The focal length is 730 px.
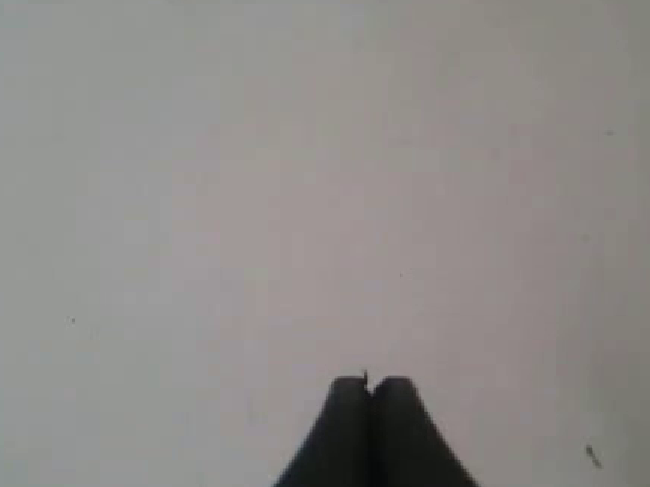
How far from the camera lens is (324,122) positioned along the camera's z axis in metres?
0.342

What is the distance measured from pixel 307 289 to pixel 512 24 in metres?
0.156

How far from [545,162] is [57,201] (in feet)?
0.755

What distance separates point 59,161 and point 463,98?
0.666ft

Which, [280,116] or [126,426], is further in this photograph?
[280,116]

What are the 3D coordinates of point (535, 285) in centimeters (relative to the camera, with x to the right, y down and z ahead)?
(8.0, 1.6, 27.7)

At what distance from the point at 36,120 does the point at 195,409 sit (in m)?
0.193

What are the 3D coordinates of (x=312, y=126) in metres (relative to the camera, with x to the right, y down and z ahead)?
(-0.006, -0.054, 0.342)

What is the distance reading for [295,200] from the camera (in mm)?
326

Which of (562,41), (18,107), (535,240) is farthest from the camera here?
(18,107)

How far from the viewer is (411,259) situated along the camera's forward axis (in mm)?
297

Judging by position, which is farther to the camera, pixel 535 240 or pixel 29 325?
pixel 29 325

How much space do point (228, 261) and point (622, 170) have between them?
0.167m

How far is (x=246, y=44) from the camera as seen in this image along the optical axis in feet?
1.241

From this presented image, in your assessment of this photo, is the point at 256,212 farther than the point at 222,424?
Yes

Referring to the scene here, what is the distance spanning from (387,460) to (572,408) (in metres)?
0.183

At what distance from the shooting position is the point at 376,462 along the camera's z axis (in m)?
0.092

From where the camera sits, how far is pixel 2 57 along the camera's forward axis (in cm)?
42.8

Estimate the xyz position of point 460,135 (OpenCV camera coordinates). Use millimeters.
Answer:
(59, -47, 317)

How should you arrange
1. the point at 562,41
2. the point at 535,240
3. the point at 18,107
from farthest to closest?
the point at 18,107 > the point at 562,41 > the point at 535,240

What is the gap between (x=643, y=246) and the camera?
0.272 metres

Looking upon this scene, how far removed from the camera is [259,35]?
379mm

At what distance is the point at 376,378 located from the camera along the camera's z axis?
0.277 metres
